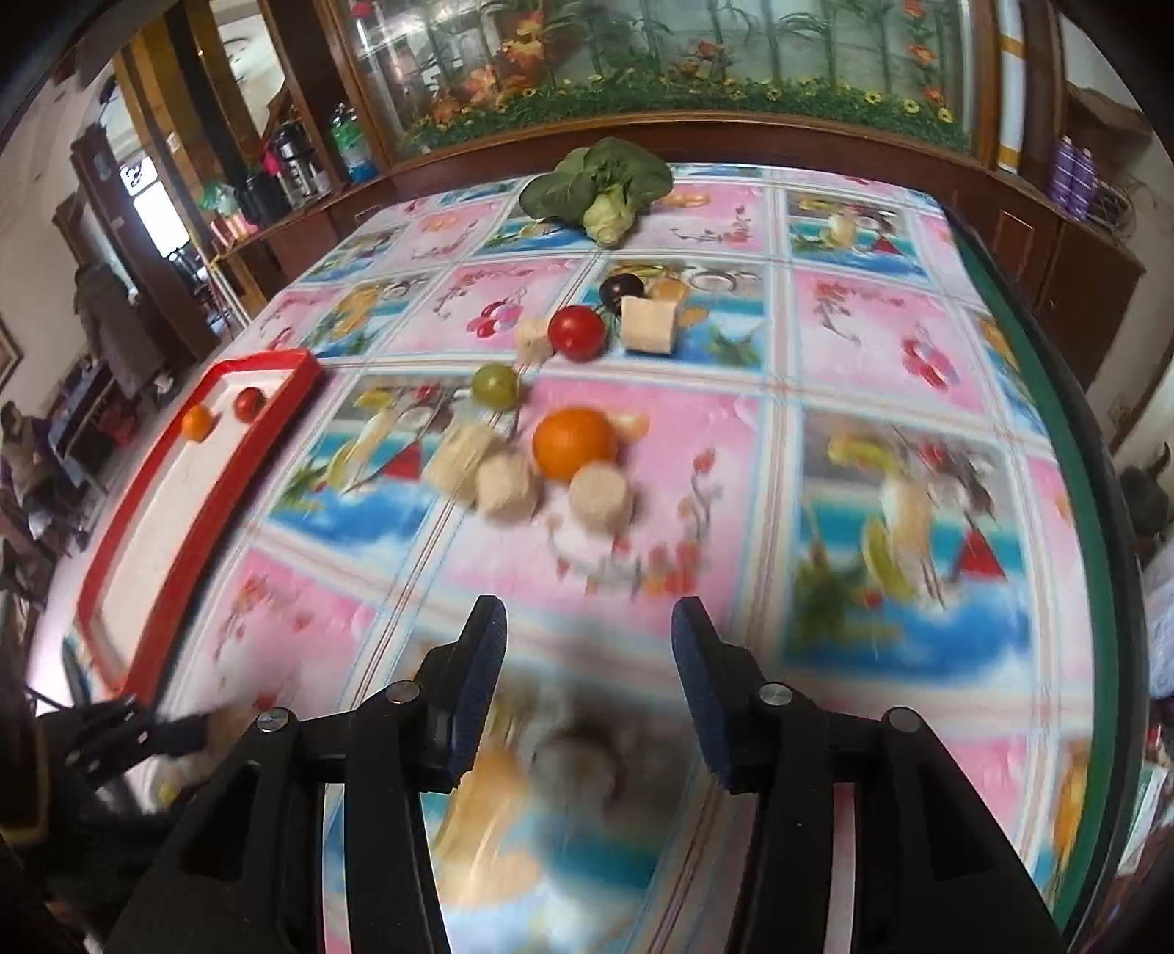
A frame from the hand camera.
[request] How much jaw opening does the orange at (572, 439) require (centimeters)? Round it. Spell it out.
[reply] Three centimetres.
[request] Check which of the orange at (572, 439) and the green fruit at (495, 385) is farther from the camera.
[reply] The green fruit.
